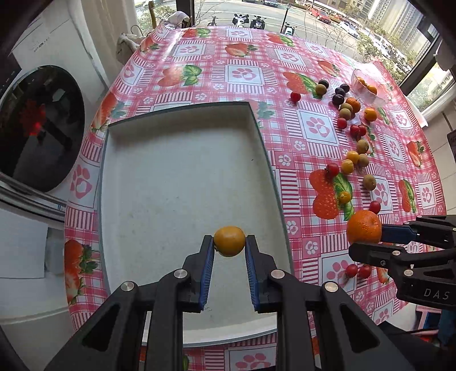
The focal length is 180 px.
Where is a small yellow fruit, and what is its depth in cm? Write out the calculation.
Location: (228, 239)
Endpoints: (213, 241), (244, 241)
Size in pixels = 244 - 213 = 31 px
True size ≈ 2.1 cm
Depth = focal length · true size / size in pixels = 180 · 2.1 / 31 = 12.2 cm
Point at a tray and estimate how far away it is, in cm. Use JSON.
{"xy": [182, 173], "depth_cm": 22.0}
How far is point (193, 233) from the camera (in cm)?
20.0
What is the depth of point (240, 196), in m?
0.217
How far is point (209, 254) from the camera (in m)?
0.099
